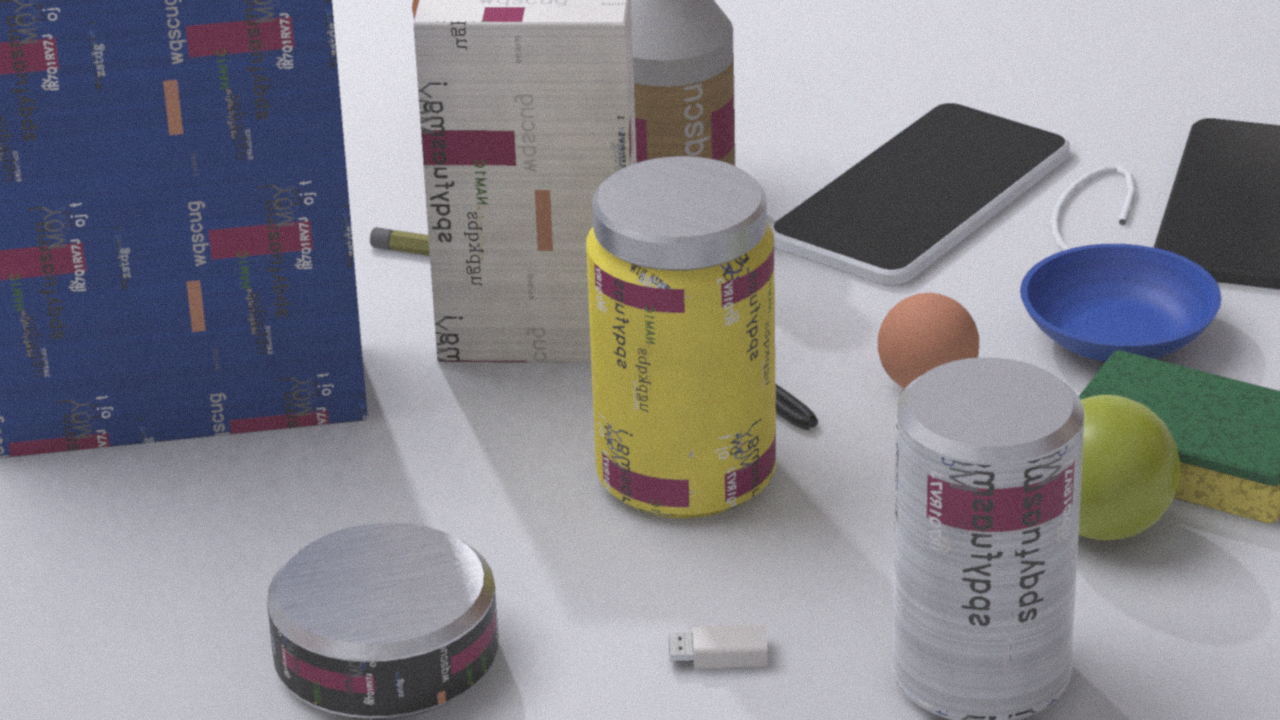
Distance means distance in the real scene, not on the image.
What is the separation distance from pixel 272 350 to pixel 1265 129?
0.50 m

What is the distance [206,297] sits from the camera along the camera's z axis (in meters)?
1.36

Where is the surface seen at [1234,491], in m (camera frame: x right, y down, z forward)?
(0.235, 0.052, 1.322)

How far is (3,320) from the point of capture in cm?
135.5

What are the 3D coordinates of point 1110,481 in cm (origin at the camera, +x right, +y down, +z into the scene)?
(18.0, 4.7, 128.2)

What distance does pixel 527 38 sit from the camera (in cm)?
135.8

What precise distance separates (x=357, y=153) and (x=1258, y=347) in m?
0.45

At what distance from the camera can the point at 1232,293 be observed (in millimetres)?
1474

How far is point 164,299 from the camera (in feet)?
4.46

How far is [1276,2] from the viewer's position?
171.6cm

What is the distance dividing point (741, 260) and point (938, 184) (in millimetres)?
284

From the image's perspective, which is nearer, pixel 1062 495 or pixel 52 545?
pixel 1062 495

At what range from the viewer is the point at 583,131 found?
1379 millimetres

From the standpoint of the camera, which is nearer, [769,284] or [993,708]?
[993,708]

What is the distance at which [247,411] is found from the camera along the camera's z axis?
139.4 cm

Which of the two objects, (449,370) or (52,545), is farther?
(449,370)

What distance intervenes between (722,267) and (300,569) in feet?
0.65

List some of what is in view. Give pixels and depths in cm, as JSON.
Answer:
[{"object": "box", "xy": [519, 166], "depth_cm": 139.0}, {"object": "sponge", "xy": [1207, 431], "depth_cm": 133.7}]
